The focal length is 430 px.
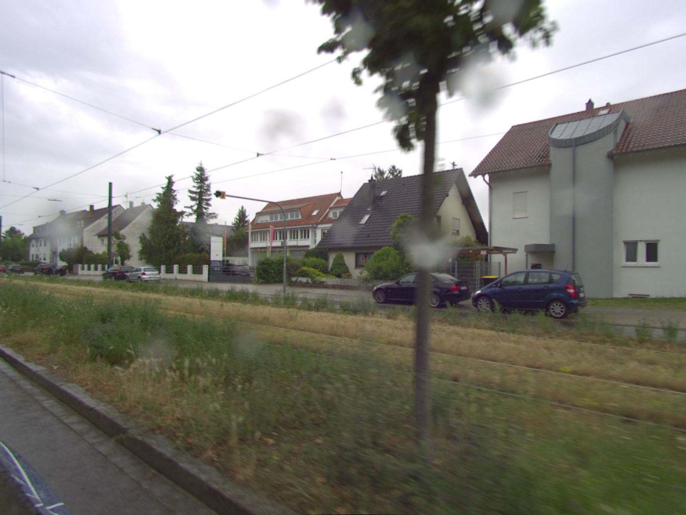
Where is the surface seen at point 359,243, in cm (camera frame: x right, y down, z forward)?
(128, -104, 3259)

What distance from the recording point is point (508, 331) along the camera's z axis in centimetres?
971

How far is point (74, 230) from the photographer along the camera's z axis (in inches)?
3206

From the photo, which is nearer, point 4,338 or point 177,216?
point 4,338

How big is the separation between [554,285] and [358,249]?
18.9 metres

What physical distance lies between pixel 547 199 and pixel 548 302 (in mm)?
11005

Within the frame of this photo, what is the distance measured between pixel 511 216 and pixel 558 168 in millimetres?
3841

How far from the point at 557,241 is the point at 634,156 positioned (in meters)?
5.27

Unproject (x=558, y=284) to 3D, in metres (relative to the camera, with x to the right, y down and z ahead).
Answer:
(7.14, 0.87, 13.91)

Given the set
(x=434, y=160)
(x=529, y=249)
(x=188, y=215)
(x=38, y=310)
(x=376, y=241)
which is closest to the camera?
(x=434, y=160)

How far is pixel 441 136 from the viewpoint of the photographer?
8.76 ft

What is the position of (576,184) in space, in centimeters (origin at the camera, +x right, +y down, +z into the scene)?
(1151, -350, 2061)

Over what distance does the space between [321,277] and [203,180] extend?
21.9 m

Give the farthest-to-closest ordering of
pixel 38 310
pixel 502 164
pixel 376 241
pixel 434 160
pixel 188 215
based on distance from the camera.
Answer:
pixel 188 215, pixel 376 241, pixel 502 164, pixel 38 310, pixel 434 160

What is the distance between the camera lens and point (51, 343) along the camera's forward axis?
7.62 m

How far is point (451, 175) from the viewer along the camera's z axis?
109 feet

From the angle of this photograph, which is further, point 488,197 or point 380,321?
point 488,197

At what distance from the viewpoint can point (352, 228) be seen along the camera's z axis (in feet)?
114

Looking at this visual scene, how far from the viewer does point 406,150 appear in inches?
131

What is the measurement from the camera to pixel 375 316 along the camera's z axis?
1309 centimetres

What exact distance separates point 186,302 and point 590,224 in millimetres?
18929

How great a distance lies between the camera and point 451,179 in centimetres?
3296

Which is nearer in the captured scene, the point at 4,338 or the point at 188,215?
the point at 4,338
